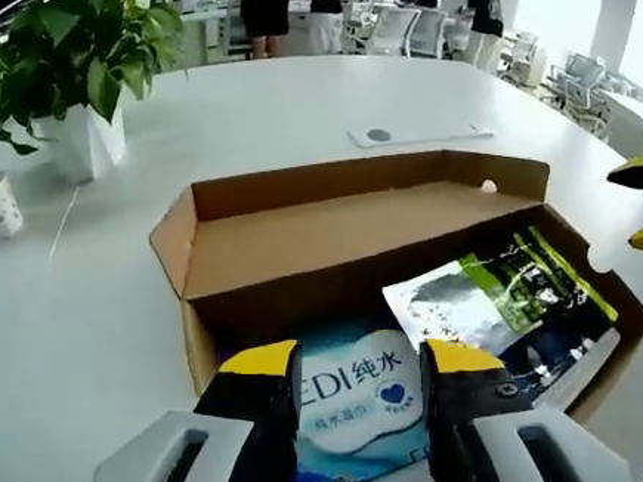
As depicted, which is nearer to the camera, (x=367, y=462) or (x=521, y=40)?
(x=367, y=462)

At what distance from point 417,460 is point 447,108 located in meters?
0.655

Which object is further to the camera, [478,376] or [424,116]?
[424,116]

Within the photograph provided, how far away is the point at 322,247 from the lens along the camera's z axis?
20.8 centimetres

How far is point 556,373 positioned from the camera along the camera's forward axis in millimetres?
145

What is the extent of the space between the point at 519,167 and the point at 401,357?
21.1cm

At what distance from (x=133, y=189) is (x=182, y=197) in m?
0.203

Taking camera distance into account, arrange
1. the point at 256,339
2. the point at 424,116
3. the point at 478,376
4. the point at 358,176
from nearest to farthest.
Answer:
the point at 478,376, the point at 256,339, the point at 358,176, the point at 424,116

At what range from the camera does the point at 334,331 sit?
0.709ft

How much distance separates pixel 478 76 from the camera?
863 millimetres

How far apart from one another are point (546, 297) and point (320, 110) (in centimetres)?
50.1

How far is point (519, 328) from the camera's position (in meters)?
0.171

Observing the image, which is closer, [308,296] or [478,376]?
[478,376]

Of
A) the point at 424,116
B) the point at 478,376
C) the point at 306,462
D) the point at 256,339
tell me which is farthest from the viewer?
the point at 424,116

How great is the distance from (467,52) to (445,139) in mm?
3544

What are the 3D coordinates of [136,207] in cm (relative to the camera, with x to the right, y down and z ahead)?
(-24.0, -3.5, 35.1)

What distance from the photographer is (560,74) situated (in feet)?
8.141

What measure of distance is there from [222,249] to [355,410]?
14.4 centimetres

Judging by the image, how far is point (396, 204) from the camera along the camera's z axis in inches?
11.18

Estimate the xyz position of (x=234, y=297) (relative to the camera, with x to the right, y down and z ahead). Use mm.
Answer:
(-50, 33, 171)

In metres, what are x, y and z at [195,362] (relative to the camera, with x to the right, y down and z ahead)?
(-0.063, 0.060, 0.137)

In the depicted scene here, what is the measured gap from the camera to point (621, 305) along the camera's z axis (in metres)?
0.156

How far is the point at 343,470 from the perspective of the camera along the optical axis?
0.149 metres
